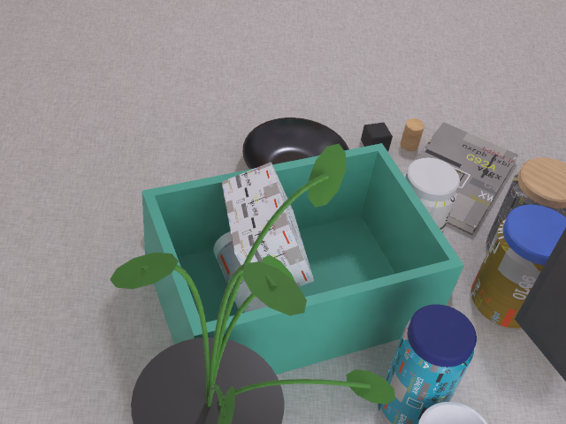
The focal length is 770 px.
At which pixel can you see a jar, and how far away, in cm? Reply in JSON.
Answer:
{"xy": [516, 261], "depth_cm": 84.2}

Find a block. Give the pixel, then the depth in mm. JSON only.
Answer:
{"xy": [376, 135], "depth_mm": 1088}

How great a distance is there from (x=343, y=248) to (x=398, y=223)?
0.289 feet

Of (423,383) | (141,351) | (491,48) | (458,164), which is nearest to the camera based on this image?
(423,383)

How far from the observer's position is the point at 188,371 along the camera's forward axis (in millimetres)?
699

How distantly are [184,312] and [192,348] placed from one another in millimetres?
48

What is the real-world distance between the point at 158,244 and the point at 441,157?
18.47 inches

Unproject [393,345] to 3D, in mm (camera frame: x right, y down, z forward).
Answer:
(127, 155, 887)

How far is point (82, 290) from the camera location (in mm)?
896

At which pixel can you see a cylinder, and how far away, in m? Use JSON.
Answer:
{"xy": [412, 134], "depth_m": 1.097}

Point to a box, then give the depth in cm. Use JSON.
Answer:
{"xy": [253, 213], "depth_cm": 80.4}

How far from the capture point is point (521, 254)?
0.84 meters

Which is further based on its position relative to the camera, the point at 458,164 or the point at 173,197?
the point at 458,164

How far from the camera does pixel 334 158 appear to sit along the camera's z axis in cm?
54.1

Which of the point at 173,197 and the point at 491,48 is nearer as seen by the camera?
the point at 173,197

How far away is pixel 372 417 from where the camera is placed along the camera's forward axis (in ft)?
2.70

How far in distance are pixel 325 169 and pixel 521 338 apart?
484 mm

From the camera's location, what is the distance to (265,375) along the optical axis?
0.70m

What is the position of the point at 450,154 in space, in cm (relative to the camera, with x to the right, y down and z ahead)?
(24.0, -8.3, 110.3)

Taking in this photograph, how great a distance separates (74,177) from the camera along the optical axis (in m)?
1.02

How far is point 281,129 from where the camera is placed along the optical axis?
109.3cm
